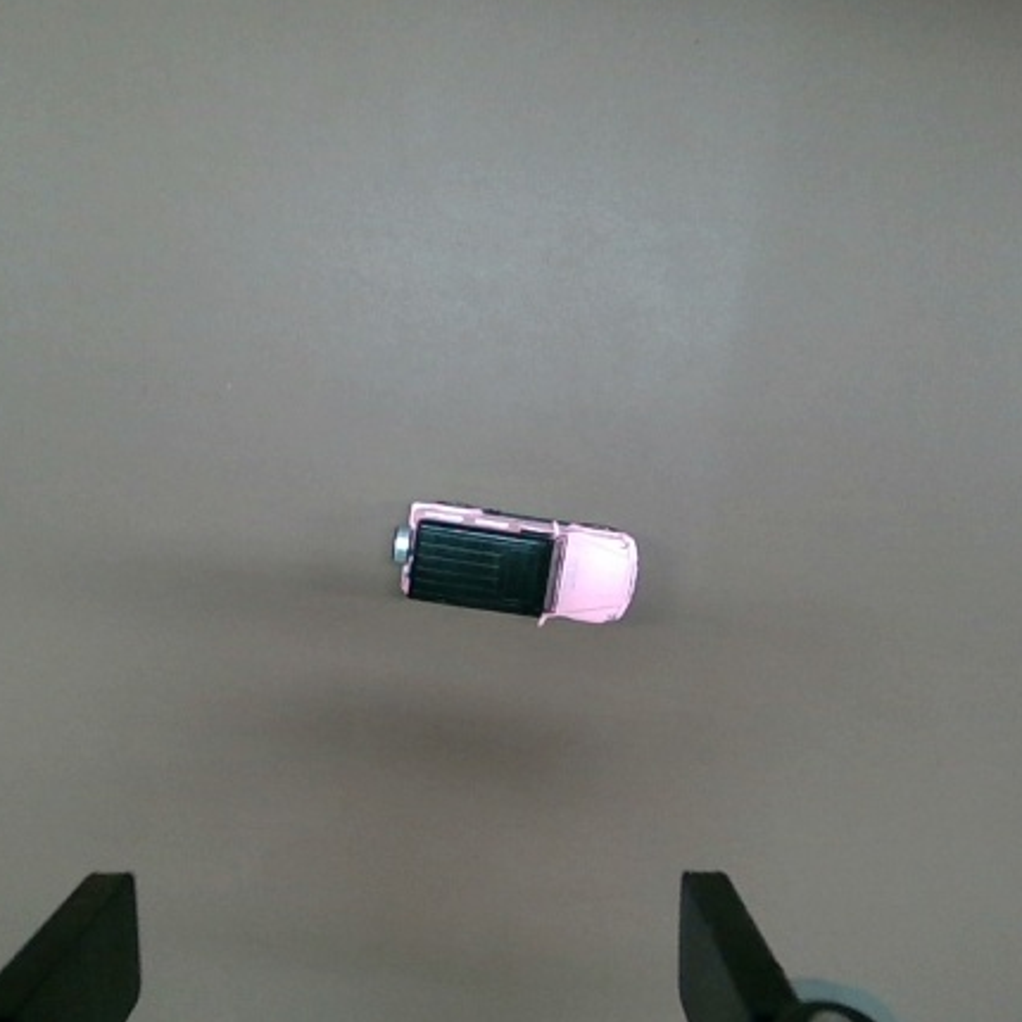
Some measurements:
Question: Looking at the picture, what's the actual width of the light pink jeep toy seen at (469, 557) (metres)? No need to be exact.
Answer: 0.05 metres

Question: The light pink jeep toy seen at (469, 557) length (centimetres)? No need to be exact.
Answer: 13 centimetres

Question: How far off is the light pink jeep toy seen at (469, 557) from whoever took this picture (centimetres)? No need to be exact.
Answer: 47 centimetres

